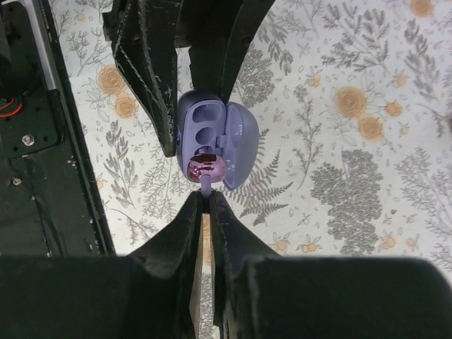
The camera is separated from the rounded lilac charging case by 205 millimetres.
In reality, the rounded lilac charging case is 50 millimetres wide.
